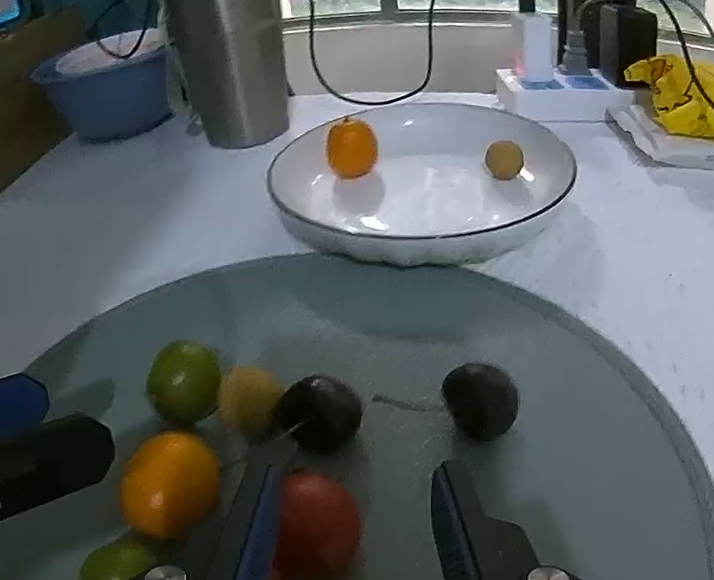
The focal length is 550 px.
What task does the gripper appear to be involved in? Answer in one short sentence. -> It seems to be picking up fruit and sorting it between the round surface and the dish.
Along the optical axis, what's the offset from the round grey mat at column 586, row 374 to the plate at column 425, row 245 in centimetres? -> By about 4.1 cm.
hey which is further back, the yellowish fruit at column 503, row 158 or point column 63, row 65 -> It's point column 63, row 65.
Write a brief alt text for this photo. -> Gripper above assorted small fruits on a table
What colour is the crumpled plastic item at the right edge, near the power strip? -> Bright yellow
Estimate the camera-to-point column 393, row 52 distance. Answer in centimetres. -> Roughly 184.3 cm.
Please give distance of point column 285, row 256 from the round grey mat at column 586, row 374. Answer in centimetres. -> Approximately 16.5 cm.
